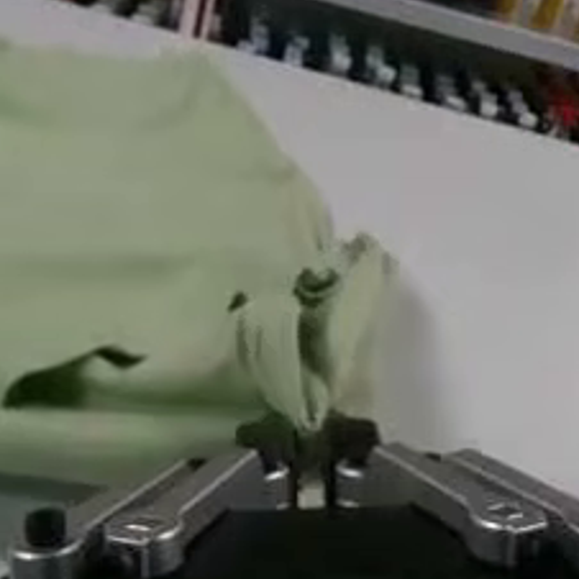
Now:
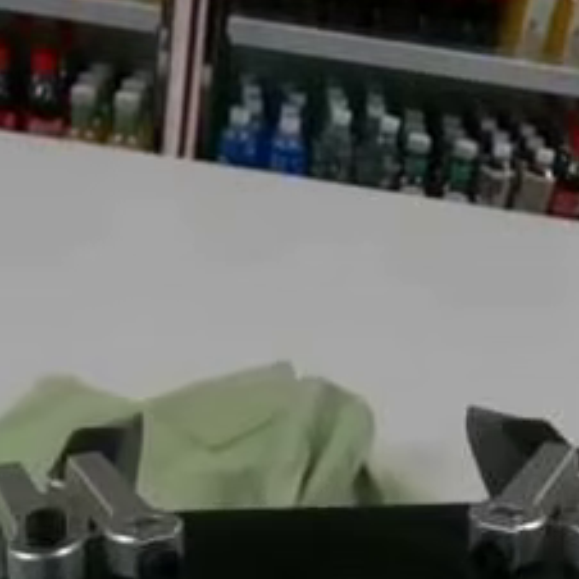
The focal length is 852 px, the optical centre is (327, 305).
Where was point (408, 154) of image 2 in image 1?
hidden
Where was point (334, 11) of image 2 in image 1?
out of view
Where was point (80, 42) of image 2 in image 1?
out of view
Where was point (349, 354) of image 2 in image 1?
[324, 184]
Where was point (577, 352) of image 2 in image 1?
[512, 213]
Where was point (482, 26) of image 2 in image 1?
out of view
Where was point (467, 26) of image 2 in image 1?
out of view
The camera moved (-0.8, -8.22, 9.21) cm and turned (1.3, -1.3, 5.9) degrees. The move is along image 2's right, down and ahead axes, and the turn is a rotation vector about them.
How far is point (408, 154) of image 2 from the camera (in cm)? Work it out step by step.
Match in image 1: hidden, so can't triangulate
Estimated depth ≈ 138.9 cm
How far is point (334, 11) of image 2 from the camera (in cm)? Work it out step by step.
Match in image 1: out of view, so can't triangulate
Estimated depth ≈ 131.8 cm
